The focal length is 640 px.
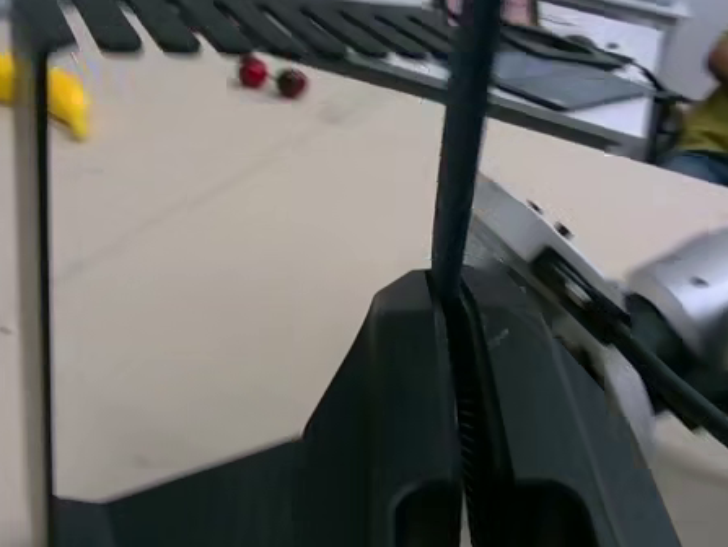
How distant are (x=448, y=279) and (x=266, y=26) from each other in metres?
0.063

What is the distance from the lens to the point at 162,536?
212mm

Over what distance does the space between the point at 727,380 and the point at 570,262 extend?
8.2 centimetres

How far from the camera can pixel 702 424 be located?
20.4 centimetres

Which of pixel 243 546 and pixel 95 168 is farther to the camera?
pixel 95 168

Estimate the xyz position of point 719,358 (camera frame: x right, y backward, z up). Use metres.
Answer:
(0.129, -0.227, -0.031)

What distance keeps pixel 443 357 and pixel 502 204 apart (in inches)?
5.12

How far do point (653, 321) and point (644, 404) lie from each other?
0.032 m

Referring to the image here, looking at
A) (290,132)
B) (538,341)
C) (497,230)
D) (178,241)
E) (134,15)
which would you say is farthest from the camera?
(290,132)

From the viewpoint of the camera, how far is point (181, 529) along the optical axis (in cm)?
21.4

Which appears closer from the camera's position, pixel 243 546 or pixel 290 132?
pixel 243 546

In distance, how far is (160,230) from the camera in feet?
1.253

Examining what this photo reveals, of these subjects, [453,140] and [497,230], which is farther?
[497,230]

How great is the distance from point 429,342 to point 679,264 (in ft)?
0.665

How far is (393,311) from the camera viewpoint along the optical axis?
0.254ft

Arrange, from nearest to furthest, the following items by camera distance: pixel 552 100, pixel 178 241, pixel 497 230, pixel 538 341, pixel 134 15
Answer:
pixel 538 341 → pixel 134 15 → pixel 497 230 → pixel 178 241 → pixel 552 100

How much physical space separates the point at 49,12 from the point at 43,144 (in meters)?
0.021

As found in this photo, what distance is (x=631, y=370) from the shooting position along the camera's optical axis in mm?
214

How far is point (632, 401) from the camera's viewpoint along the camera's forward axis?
21.2 cm

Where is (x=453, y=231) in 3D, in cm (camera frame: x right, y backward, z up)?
(1.1, -7.9, 0.5)

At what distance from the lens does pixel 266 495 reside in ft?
0.757

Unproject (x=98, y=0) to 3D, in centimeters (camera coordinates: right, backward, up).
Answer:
(-4.3, -10.2, 4.4)

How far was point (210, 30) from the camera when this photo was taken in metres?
0.109
